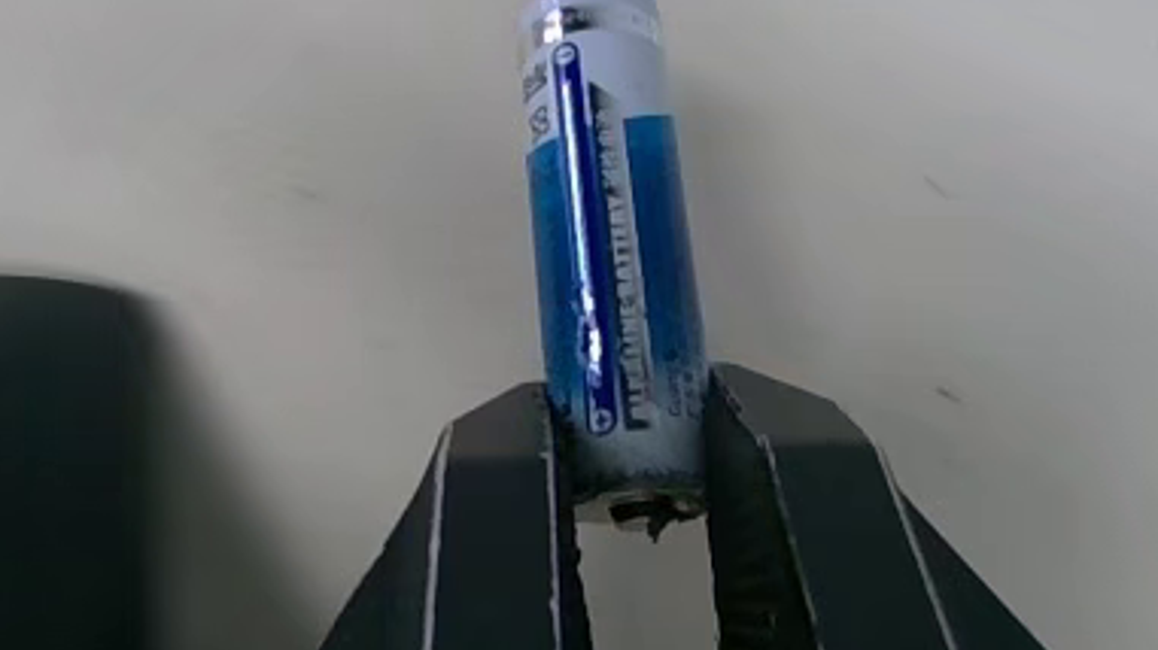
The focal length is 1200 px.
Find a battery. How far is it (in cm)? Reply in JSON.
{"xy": [609, 205], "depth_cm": 10.2}
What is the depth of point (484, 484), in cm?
7.6
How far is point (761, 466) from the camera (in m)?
0.077
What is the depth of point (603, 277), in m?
0.099
